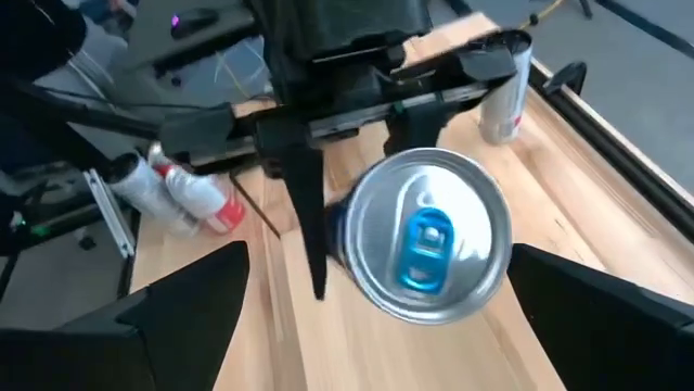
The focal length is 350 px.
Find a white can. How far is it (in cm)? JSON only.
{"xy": [136, 183], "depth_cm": 47.0}
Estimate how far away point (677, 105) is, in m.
1.512
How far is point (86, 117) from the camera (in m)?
0.517
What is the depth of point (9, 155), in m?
1.408
